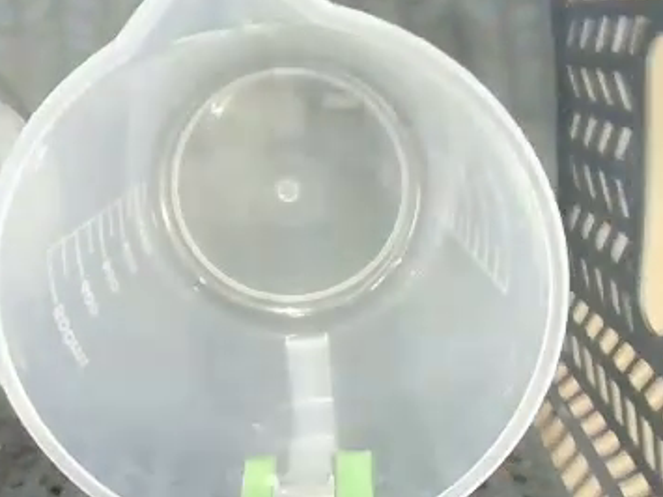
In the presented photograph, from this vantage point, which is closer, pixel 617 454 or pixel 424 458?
pixel 424 458

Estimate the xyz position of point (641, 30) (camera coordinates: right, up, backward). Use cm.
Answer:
(8.9, 6.3, -17.5)

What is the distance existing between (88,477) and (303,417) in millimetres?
64

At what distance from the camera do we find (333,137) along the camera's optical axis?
8.35 inches

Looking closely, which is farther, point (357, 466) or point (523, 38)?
point (523, 38)

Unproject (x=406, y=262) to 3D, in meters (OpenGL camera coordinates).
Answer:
(0.023, -0.004, -0.209)

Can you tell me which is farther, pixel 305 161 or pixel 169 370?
pixel 305 161

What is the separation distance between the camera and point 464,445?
12.1cm

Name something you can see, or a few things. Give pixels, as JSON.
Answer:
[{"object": "clear plastic measuring beaker", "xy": [282, 232]}, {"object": "grey mesh basket", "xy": [606, 337]}]

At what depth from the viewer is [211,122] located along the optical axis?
21.4 cm

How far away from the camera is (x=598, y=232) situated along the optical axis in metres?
0.223

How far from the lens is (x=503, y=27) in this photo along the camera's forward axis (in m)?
0.234

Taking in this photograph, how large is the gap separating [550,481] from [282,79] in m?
0.160

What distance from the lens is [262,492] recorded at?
124mm

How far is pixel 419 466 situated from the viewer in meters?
0.126

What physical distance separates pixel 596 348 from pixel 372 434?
0.387ft

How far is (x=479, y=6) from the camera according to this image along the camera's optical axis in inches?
9.14
